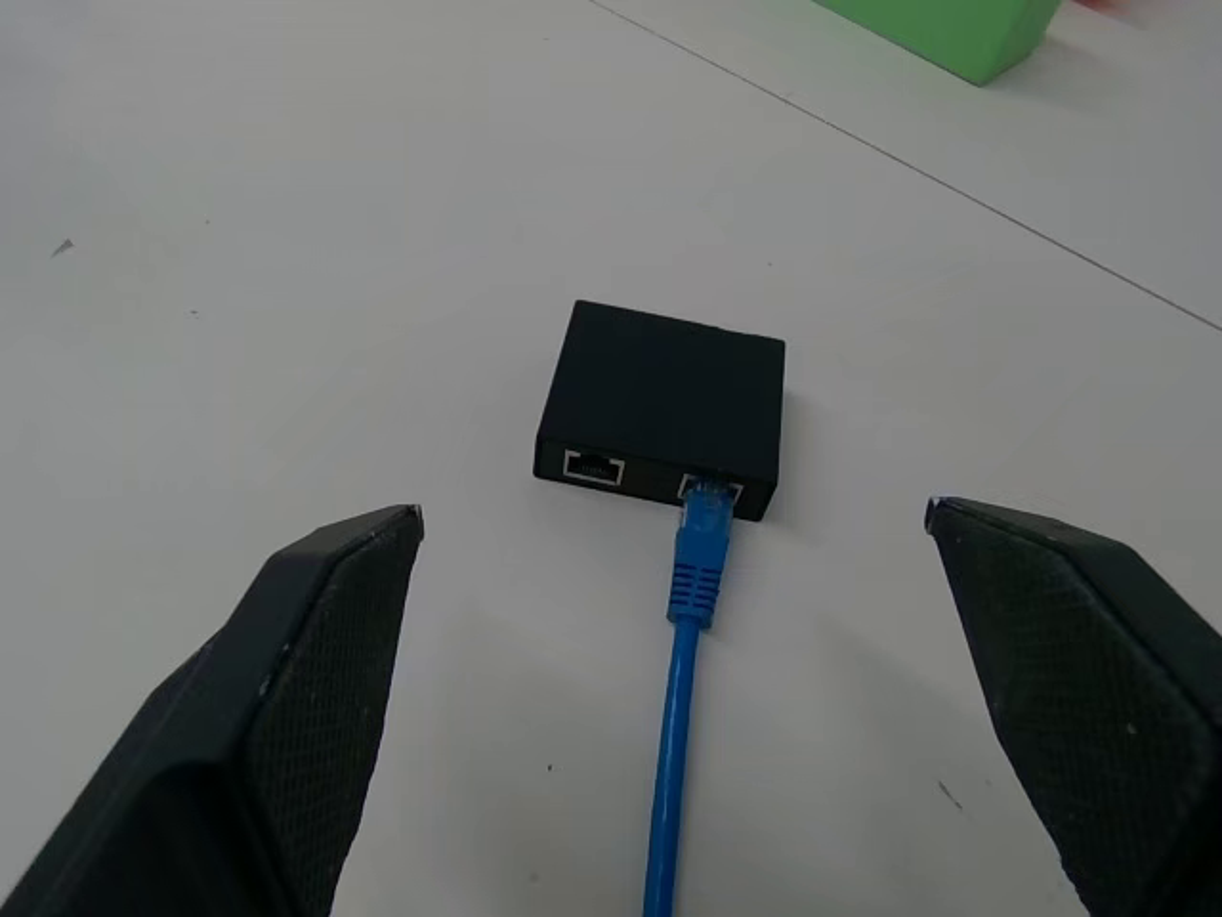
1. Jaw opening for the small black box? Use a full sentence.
The small black box measures 5.0 cm across.
